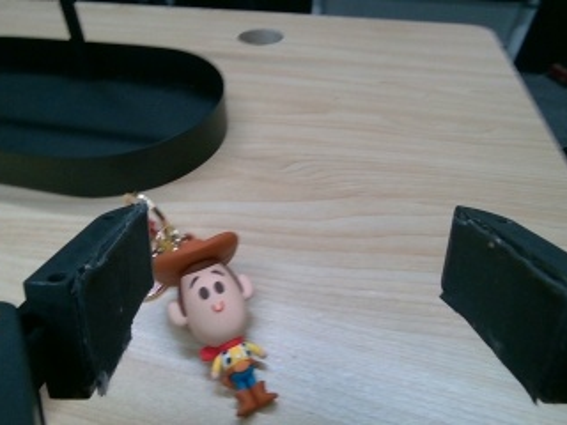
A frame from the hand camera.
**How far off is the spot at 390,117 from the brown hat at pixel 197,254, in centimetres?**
Approximately 20.5 cm.

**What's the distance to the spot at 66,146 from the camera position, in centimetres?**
Estimated at 26.0 cm.

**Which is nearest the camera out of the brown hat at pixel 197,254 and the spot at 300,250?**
Closer: the brown hat at pixel 197,254

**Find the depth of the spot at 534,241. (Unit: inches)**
Approximately 3.0 in.

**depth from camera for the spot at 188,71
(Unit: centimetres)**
31.0 cm from the camera.

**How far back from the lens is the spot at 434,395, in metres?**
0.147 m or so.

